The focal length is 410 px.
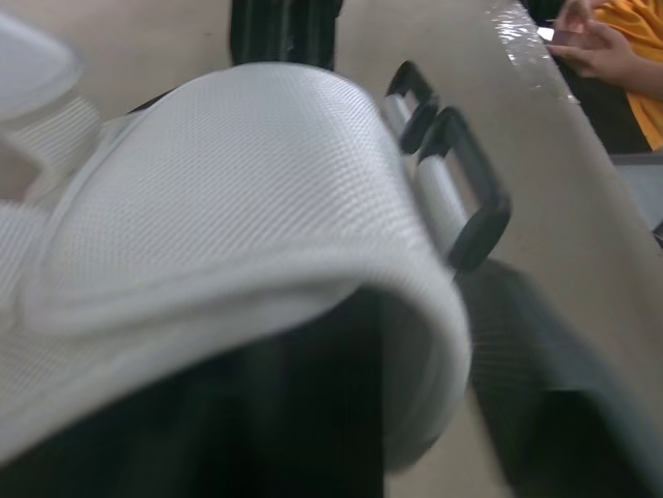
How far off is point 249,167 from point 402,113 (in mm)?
42

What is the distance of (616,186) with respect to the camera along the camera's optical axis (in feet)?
0.569

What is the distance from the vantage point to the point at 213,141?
2.68 inches

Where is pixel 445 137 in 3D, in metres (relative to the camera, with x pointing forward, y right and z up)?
(0.074, 0.020, 0.019)

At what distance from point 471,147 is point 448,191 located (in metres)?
0.012

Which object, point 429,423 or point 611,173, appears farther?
point 611,173

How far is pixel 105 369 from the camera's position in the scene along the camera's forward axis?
60mm

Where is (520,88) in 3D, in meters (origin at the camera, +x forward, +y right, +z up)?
(0.233, 0.106, 0.089)

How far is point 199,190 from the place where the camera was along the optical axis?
6.2 centimetres

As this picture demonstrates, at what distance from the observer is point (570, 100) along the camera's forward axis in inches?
8.49

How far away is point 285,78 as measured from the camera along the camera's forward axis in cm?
8.1

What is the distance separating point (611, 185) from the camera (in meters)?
0.174

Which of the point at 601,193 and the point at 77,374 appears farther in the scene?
the point at 601,193

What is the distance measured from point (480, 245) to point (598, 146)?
17.0 cm

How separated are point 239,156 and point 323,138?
0.014 metres

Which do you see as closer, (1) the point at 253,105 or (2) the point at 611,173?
(1) the point at 253,105

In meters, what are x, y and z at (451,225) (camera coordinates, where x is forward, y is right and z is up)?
(0.065, 0.018, 0.003)

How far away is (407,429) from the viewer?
0.205 ft

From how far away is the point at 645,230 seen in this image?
6.23 inches

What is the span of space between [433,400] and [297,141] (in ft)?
0.149

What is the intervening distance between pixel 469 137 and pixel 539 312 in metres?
0.035
